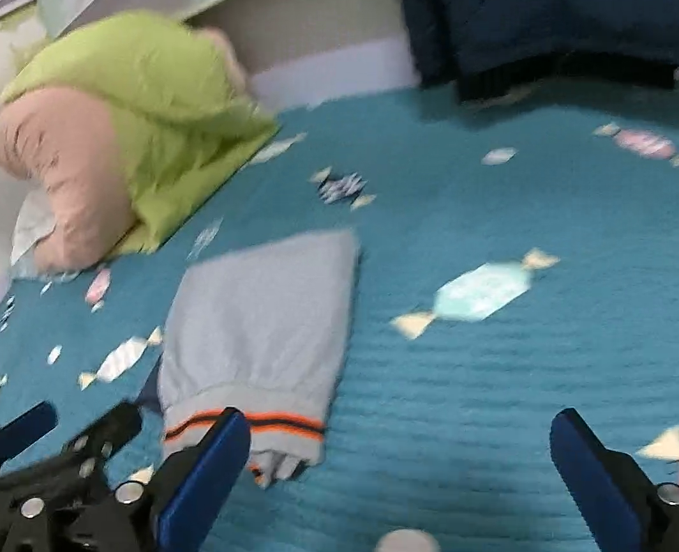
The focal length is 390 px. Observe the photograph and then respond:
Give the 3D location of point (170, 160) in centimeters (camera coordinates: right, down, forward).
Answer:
(-35.4, -23.9, 73.8)

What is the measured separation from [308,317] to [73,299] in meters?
0.661

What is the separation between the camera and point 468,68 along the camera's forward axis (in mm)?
521

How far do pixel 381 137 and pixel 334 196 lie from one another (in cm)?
20.4

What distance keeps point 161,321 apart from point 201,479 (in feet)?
1.717

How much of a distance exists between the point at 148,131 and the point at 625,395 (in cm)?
84.8

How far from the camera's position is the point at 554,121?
59.6cm

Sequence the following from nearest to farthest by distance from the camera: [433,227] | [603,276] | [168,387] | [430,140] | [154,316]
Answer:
[603,276], [168,387], [433,227], [154,316], [430,140]

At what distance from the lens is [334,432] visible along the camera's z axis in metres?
0.327

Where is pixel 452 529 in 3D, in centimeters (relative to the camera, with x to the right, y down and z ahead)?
(7.6, 18.1, 23.1)

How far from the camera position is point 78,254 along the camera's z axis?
69.7 cm

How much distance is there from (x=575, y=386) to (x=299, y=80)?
1020 millimetres

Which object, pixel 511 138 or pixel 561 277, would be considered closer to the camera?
pixel 561 277

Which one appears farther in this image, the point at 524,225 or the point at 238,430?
the point at 524,225

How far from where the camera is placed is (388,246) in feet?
1.598

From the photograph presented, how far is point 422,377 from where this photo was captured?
1.099ft

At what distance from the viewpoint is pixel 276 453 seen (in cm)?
30.2

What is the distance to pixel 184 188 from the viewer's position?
75.9 cm

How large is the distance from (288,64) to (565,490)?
3.635 feet

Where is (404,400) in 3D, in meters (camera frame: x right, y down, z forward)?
(0.055, 0.107, 0.325)

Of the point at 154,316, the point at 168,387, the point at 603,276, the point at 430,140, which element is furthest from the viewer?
the point at 430,140

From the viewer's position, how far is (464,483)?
253 mm

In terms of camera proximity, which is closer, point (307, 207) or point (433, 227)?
point (433, 227)
